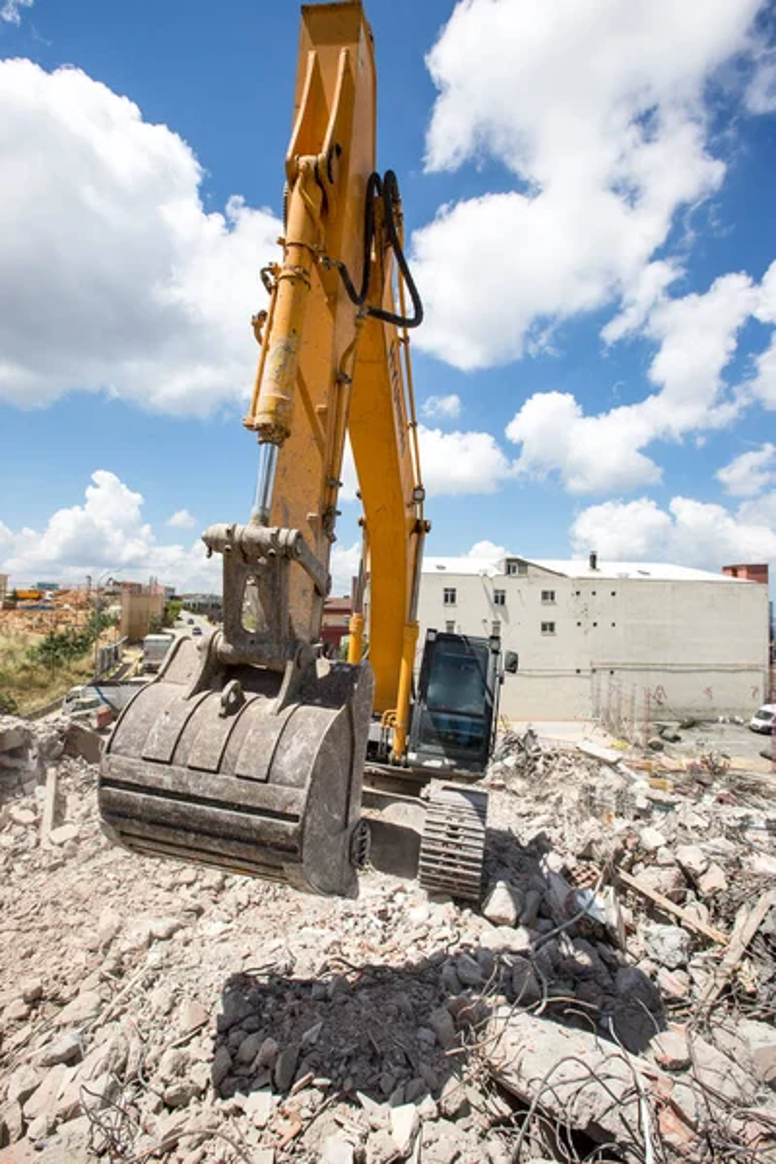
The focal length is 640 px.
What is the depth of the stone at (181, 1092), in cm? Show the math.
Opposite edges: (162, 1093), (200, 1093)
Actual span ≈ 20.9 cm
Apparent span = 200 − 162 = 38 px
Distance from the camera = focal length × actual span ÷ apparent span = 640 × 20.9 ÷ 38 = 352.0 cm
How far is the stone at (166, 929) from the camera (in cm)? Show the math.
Opposite edges: (149, 931), (183, 925)
Actual span ≈ 27.4 cm
Apparent span = √((183 − 149)² + (931 − 925)²) = 35 px
Distance from the camera = focal length × actual span ÷ apparent span = 640 × 27.4 ÷ 35 = 501.0 cm
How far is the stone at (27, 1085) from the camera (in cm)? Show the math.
Opposite edges: (34, 1068), (9, 1101)
Actual span ≈ 23.9 cm
Apparent span = √((34 − 9)² + (1101 − 1068)²) = 41 px
Distance from the camera = focal length × actual span ÷ apparent span = 640 × 23.9 ÷ 41 = 373.1 cm
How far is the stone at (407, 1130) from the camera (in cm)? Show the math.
Opposite edges: (404, 1104), (404, 1156)
Actual span ≈ 26.6 cm
Apparent span = 1156 − 1104 = 52 px
Distance from the camera = focal length × actual span ÷ apparent span = 640 × 26.6 ÷ 52 = 327.4 cm
